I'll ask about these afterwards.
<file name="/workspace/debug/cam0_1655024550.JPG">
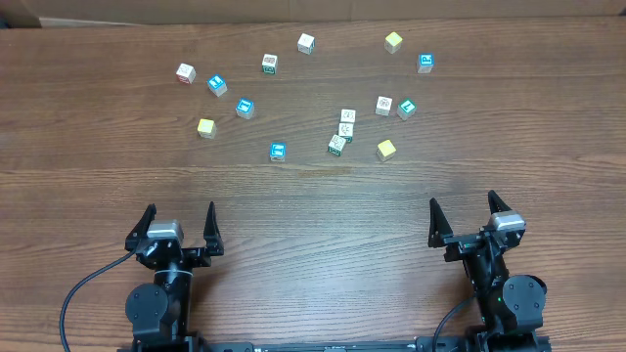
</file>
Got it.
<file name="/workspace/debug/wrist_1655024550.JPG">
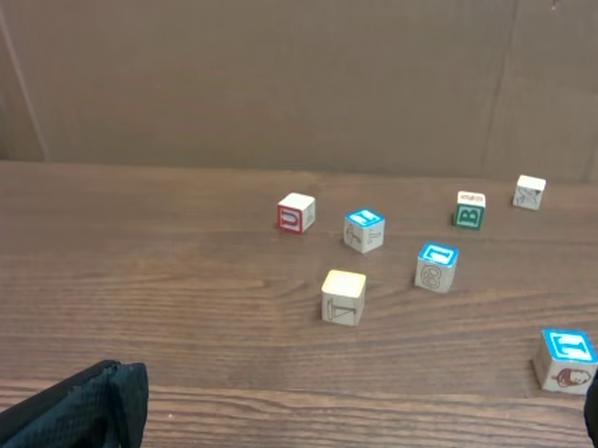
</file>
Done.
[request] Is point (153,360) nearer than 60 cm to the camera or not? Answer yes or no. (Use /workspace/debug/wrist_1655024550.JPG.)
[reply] Yes.
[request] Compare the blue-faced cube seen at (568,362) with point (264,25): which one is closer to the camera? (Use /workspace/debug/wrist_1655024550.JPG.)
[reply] blue-faced cube seen at (568,362)
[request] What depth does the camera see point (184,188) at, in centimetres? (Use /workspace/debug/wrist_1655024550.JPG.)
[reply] 58
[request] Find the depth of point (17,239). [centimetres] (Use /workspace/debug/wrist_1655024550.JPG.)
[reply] 48
